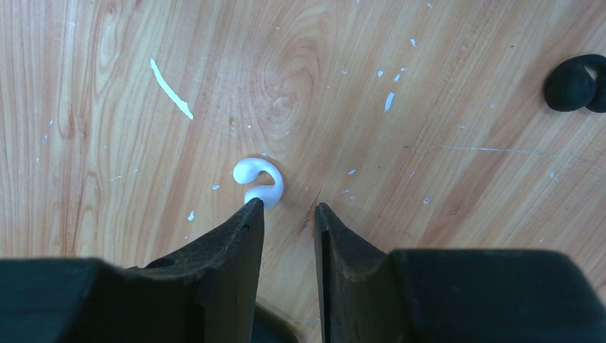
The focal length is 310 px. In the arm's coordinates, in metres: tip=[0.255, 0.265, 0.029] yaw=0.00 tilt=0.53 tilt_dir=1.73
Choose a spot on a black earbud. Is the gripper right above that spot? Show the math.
Black earbud: pixel (573, 92)
Where the gripper would land: (291, 193)
Offset right in the image ≈ 0.112 m
Offset up in the image ≈ 0.055 m
Image right, in the arm's axes = (cos(yaw), sin(yaw)) = (cos(0.00), sin(0.00)) = (1.000, 0.000)
Image up, in the arm's axes = (-sin(yaw), cos(yaw)) = (0.000, 1.000)
Move = offset right × image right + offset up × image up = 0.112 × (1.000, 0.000) + 0.055 × (0.000, 1.000) = (0.112, 0.055) m
Goal = tip + move = (0.255, 0.265) + (0.112, 0.055) = (0.367, 0.320) m
Distance to move = √(0.112² + 0.055²) = 0.125 m
Lined up (within 0.02 m)? 0.125 ≥ 0.02, so no
